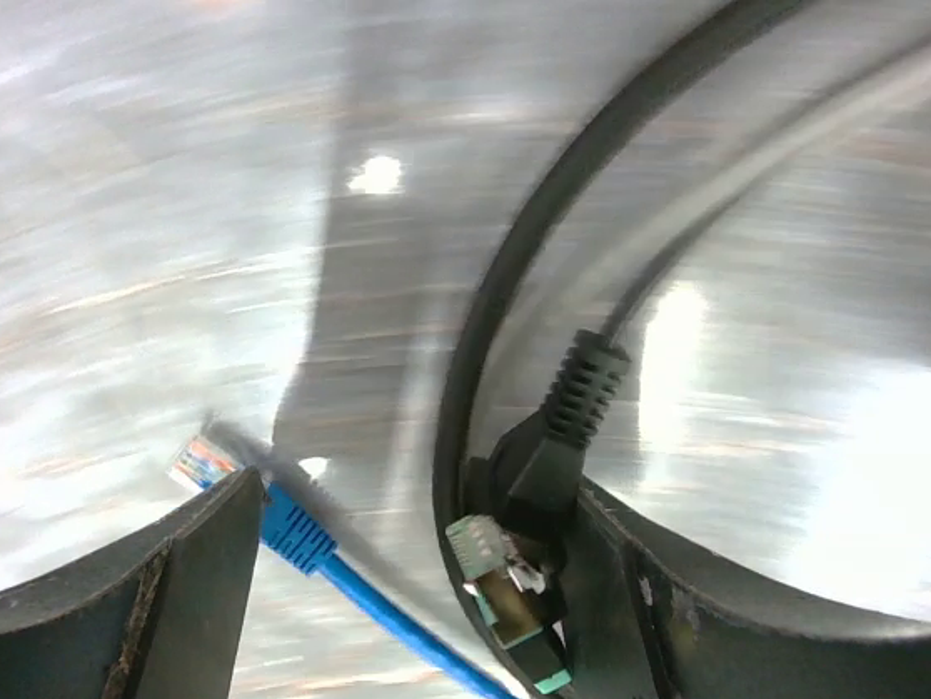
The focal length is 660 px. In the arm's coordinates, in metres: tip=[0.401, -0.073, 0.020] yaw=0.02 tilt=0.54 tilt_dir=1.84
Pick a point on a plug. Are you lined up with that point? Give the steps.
Plug: at (207, 456)
Going straight down, the gripper lands at: (407, 467)
Gap right in the image ≈ -0.051 m
Gap up in the image ≈ -0.001 m
Image right, in the arm's axes = (cos(yaw), sin(yaw)) = (cos(0.02), sin(0.02)) = (1.000, 0.020)
Image up, in the arm's axes = (-sin(yaw), cos(yaw)) = (-0.020, 1.000)
Move = gap right × image right + gap up × image up = -0.051 × (1.000, 0.020) + (-0.001) × (-0.020, 1.000) = (-0.051, -0.002) m
Target = tip + move = (0.401, -0.073) + (-0.051, -0.002) = (0.350, -0.075) m
Length of the move = √((-0.051)² + (-0.002)²) = 0.051 m
Lined up (within 0.02 m)? 0.051 ≥ 0.02, so no
